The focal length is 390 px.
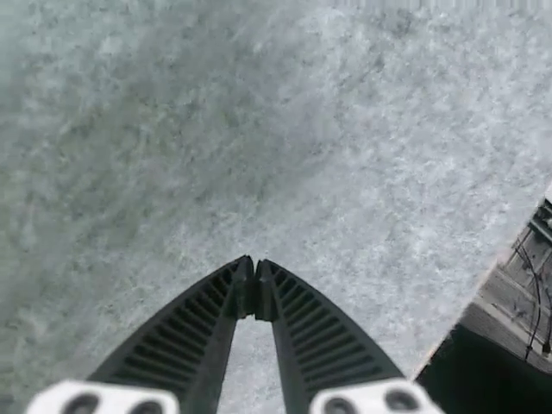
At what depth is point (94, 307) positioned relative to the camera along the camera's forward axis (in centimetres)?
14.7

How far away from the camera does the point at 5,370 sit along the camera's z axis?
0.470 ft

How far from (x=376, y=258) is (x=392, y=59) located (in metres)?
0.084

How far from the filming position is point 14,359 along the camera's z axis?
0.144 meters

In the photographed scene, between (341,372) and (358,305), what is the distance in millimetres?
83

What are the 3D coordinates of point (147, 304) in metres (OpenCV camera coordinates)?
(-0.053, 0.037, 0.150)

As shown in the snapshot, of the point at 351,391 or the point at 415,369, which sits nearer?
the point at 351,391

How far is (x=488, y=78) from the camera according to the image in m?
0.171

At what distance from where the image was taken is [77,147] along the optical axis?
14.4cm

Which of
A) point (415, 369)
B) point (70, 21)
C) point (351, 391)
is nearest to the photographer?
point (351, 391)

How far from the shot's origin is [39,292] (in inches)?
5.67

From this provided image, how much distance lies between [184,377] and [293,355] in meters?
0.025

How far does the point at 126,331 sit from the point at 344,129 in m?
0.117

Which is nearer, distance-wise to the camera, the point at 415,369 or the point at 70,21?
the point at 70,21

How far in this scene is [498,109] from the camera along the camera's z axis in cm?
17.2

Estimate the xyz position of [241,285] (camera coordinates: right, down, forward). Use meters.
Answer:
(-0.013, 0.024, 0.119)

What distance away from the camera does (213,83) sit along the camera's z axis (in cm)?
15.1

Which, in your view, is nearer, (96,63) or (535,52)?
(96,63)

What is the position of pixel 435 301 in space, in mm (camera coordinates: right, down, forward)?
(66, 41, 171)

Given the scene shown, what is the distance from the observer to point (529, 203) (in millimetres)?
177

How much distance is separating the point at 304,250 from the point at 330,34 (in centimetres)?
8.8

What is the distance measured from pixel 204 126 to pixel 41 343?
102 millimetres

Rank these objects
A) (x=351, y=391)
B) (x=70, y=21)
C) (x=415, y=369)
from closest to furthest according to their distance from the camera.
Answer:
1. (x=351, y=391)
2. (x=70, y=21)
3. (x=415, y=369)
